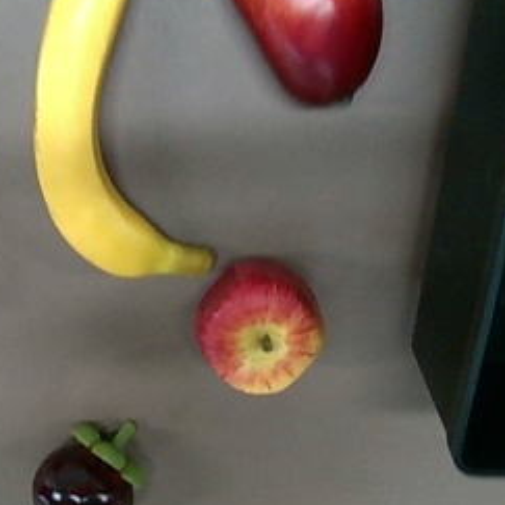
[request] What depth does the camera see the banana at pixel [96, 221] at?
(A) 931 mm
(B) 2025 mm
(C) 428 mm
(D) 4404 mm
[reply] C
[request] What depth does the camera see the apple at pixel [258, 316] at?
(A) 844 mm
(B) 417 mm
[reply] B
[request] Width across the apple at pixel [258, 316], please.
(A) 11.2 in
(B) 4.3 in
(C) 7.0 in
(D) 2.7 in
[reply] D
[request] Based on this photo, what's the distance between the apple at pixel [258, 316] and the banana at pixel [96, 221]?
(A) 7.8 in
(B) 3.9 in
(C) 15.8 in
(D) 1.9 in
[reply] B
